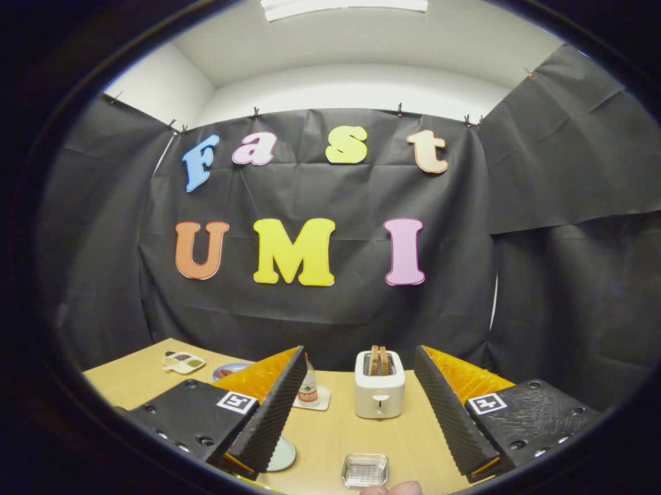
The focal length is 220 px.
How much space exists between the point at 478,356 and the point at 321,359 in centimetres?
67.9

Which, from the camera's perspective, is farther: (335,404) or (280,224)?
(280,224)

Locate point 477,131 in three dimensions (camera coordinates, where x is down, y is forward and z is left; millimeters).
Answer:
(-682, 773, -696)

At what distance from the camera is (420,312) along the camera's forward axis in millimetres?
799

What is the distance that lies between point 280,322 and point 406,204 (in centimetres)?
74.4

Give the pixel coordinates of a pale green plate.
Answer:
[281,454]

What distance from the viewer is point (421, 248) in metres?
0.809

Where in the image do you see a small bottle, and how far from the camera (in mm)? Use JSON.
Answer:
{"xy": [308, 389], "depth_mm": 457}

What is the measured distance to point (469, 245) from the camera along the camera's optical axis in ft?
2.481

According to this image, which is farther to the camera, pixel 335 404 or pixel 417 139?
pixel 417 139

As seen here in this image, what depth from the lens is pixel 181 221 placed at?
895 millimetres

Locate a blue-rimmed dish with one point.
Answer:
(226, 371)

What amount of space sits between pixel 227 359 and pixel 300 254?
0.600 meters

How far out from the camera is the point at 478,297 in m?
0.720

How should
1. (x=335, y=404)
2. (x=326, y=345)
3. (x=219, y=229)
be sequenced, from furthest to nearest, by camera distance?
(x=219, y=229), (x=326, y=345), (x=335, y=404)

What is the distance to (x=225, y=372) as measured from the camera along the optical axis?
57.1 cm

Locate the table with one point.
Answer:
(345, 434)

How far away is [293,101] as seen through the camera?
38.67 inches

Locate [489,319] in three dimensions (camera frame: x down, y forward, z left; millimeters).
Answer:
(342, 691, -636)

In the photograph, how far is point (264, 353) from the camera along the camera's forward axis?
2.687 feet

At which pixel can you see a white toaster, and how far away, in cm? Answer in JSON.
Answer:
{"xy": [380, 386], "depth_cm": 38.7}

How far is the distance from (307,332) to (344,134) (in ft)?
3.279

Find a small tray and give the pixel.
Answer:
(182,362)
